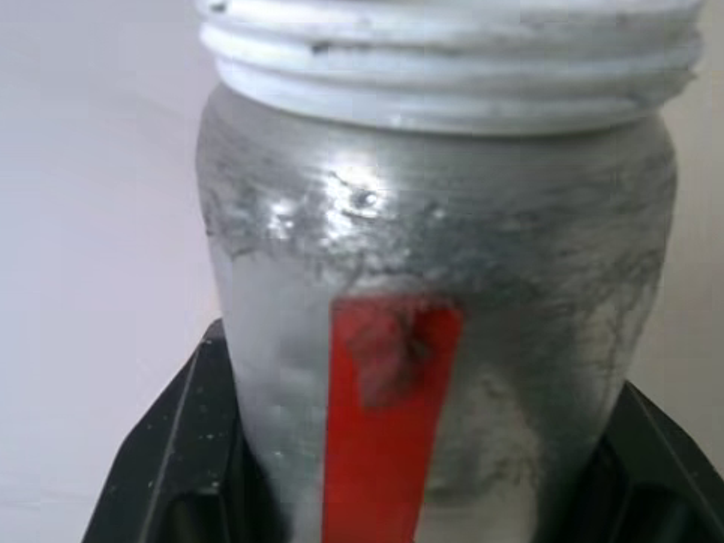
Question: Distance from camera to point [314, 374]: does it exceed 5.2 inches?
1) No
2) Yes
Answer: 1) No

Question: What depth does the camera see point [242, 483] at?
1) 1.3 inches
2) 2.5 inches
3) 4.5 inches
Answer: 2) 2.5 inches

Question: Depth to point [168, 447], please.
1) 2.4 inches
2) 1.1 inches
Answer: 1) 2.4 inches

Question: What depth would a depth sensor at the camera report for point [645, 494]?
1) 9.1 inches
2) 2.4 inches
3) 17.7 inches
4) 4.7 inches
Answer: 2) 2.4 inches

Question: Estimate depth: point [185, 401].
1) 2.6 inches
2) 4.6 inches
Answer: 1) 2.6 inches

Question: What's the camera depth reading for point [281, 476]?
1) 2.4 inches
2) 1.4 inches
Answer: 1) 2.4 inches

